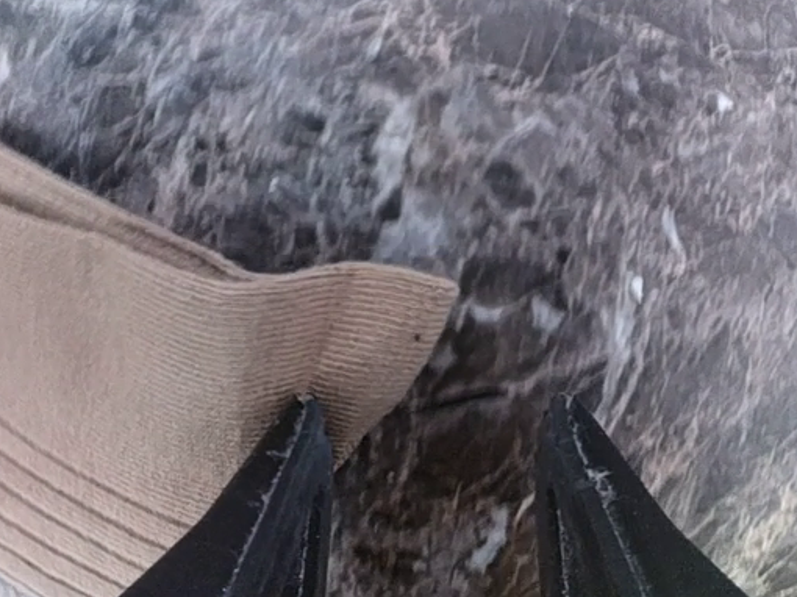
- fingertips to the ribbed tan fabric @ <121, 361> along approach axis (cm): 1.0
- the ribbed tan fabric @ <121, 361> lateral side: left
